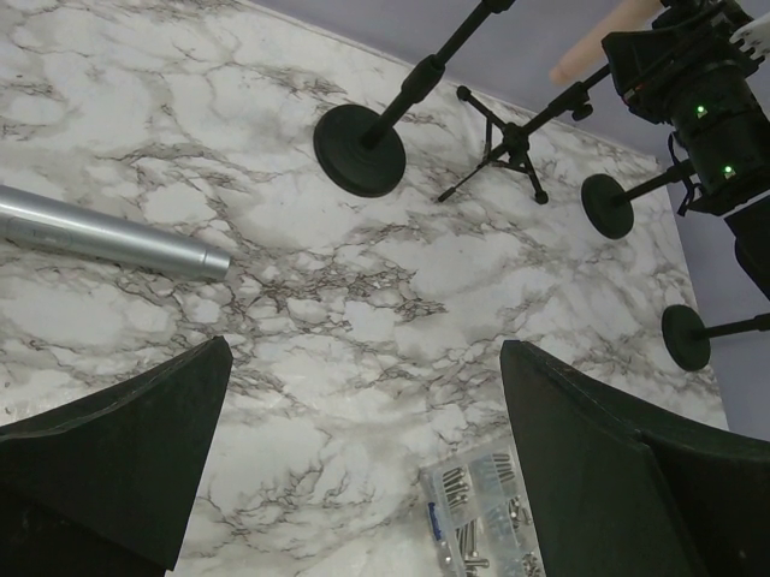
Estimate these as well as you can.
Hey, is the silver microphone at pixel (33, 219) within 40 centimeters of your fingertips right now? True or false?
Answer: true
